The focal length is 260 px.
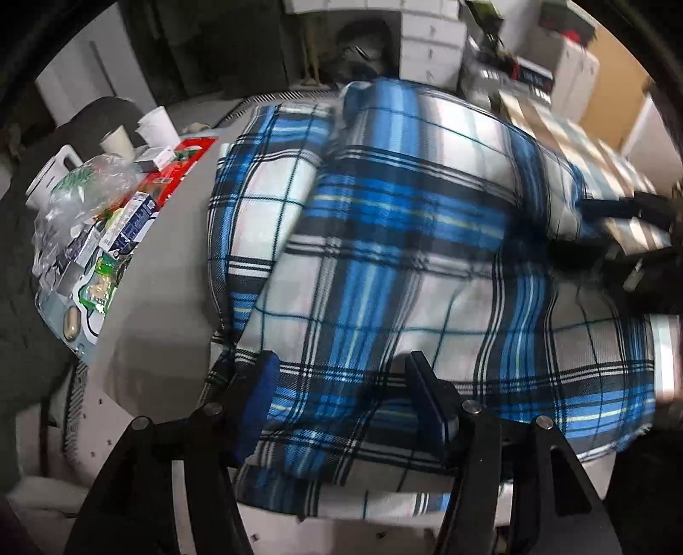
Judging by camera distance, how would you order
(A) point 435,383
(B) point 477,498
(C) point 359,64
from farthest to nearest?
(C) point 359,64 > (A) point 435,383 > (B) point 477,498

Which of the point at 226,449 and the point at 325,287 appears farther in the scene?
the point at 325,287

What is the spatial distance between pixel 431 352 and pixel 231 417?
0.087 m

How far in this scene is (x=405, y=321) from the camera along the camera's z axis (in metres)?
0.115

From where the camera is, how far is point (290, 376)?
0.111 metres

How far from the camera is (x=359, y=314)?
11.3 centimetres

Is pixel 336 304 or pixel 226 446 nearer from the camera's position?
pixel 226 446

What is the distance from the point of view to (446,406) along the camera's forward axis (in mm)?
75

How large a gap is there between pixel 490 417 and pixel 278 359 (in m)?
0.086

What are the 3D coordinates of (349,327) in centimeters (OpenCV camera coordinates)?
(0.4, 1.5, 11.3)

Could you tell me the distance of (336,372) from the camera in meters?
0.111

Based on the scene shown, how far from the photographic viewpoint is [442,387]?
0.279ft

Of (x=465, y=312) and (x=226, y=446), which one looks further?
(x=465, y=312)

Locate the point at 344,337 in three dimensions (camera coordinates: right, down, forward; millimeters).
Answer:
(2, 19, 113)

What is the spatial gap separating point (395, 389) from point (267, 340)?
61 mm

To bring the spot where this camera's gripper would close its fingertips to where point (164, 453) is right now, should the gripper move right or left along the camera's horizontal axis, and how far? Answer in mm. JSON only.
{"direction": "left", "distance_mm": 53}

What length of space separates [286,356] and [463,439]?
7.9cm

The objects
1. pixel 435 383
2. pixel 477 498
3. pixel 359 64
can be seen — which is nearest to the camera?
pixel 477 498

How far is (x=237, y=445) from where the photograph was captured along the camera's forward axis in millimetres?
61

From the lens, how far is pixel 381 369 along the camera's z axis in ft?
0.368

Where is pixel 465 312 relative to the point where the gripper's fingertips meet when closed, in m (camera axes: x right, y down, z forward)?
(0.061, -0.025, -0.013)

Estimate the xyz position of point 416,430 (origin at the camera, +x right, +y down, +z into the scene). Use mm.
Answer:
(31, 56, 93)

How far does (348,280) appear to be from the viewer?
0.114 metres

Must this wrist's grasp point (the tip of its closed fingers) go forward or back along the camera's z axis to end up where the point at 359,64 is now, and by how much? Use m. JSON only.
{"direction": "forward", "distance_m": 0.940}

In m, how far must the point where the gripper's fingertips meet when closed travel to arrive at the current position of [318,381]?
0.023

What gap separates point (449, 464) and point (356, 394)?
55mm
